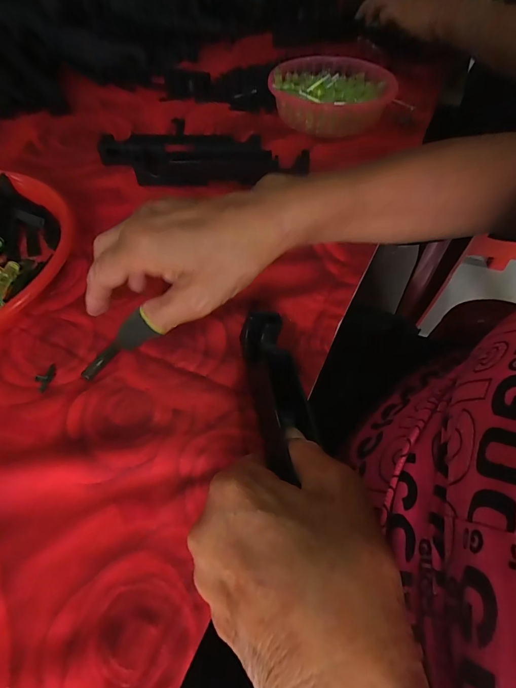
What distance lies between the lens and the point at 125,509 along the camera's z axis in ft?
0.69

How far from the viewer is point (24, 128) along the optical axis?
47.6 centimetres

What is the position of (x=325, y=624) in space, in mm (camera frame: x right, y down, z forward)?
(21, 88, 111)

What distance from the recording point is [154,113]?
52.9 cm

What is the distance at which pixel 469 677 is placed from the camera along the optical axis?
0.12m

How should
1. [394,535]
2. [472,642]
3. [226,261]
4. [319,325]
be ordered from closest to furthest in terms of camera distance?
[472,642] < [394,535] < [226,261] < [319,325]

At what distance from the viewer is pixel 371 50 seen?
0.64 meters

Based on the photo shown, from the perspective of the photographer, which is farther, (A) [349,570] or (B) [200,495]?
(B) [200,495]

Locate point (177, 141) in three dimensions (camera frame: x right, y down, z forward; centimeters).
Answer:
(-9.6, -24.2, 42.1)

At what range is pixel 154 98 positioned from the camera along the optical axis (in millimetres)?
556

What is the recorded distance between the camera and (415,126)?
50.6 centimetres

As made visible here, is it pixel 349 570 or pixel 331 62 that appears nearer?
pixel 349 570

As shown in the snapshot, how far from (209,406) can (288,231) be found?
128 mm

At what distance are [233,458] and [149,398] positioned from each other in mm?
75

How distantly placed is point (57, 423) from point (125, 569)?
0.345 feet

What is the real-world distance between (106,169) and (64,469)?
1.176 ft

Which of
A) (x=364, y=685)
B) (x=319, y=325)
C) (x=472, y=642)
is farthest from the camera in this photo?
(x=319, y=325)

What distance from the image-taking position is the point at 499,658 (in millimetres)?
114

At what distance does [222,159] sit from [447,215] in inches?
10.09

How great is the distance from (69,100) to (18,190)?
27.2 centimetres

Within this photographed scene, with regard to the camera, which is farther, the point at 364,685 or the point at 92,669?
the point at 92,669

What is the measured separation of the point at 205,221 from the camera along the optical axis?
0.685 feet

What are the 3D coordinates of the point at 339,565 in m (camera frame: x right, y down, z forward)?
(0.028, 0.077, 0.122)
